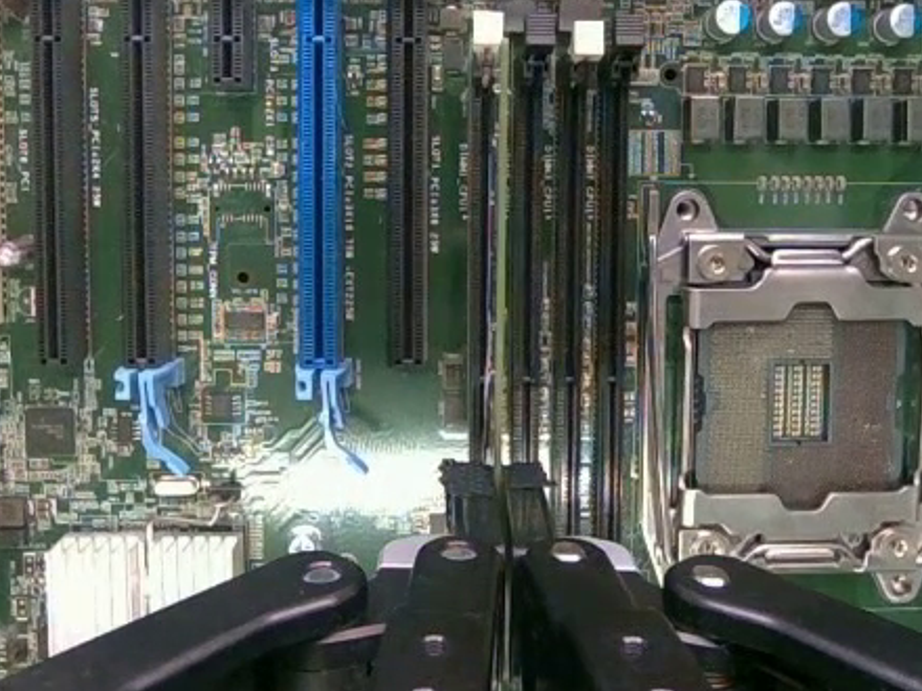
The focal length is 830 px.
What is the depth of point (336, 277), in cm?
19.5
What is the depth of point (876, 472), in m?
0.20
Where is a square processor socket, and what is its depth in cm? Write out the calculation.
Pixel: (805, 447)
Endpoints: (806, 569), (809, 232)
Apparent size = √((809 − 806)² + (569 − 232)²) = 337 px
Physical size ≈ 8.3 cm
Distance = focal length × physical size / apparent size = 830 × 8.3 / 337 = 20.4 cm
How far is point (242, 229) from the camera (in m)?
0.20
